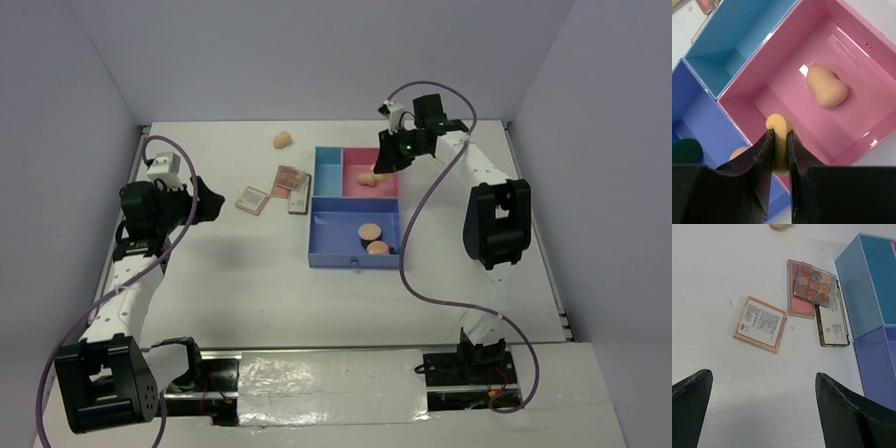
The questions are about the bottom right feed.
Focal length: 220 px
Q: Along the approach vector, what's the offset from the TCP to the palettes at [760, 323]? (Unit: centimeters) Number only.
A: 16
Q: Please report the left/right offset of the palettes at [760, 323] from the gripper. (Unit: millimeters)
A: left by 12
